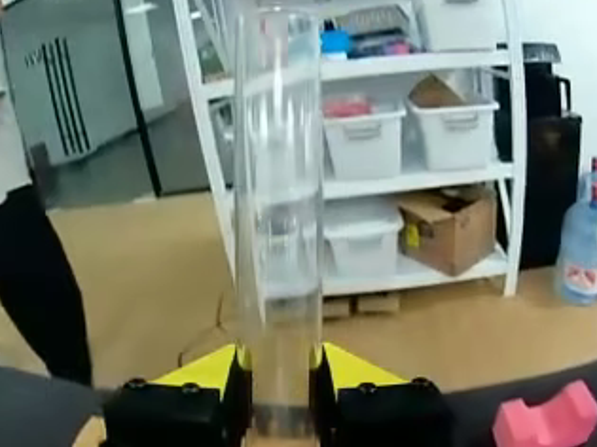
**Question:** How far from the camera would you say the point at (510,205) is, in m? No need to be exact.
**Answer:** 1.41 m

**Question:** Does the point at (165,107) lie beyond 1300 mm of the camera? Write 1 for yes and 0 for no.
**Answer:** 1

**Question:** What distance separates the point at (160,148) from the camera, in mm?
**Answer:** 3391 mm

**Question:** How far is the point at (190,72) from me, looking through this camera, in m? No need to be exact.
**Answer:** 1.30 m

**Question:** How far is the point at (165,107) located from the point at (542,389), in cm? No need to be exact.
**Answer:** 342 cm

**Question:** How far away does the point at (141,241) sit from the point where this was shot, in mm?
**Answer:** 2703 mm

